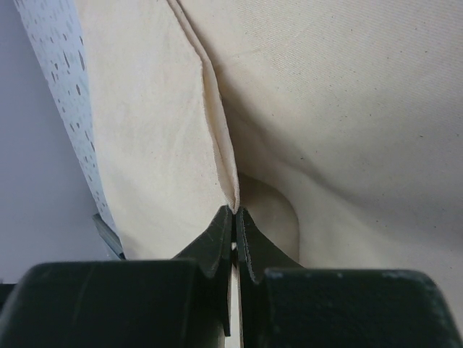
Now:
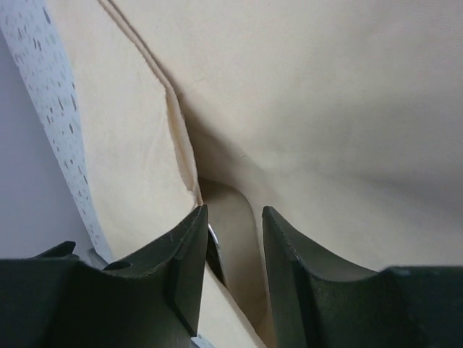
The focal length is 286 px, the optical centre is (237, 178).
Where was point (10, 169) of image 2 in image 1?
[12, 127]
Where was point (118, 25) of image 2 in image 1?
out of view
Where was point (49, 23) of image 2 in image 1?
out of view
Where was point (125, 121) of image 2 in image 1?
[145, 94]
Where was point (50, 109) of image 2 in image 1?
[55, 64]
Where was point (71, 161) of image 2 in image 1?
[77, 124]
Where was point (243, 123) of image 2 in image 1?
[307, 117]
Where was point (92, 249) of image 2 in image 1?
[97, 214]
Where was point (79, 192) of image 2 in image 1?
[85, 158]
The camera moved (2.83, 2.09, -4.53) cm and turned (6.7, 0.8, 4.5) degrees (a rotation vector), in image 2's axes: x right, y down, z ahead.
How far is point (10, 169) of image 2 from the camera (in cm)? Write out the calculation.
Match in image 1: (12, 127)
Lens distortion: small
With the camera's turn undone = (12, 127) rotated by (-6.7, -0.8, -4.5) degrees = (6, 178)
Shift in y = 178 - 169 = 9 px, too small to triangulate
Depth ~ 68.9 cm
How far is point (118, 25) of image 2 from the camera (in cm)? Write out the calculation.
Match in image 1: out of view, so can't triangulate
Depth ~ 26.1 cm
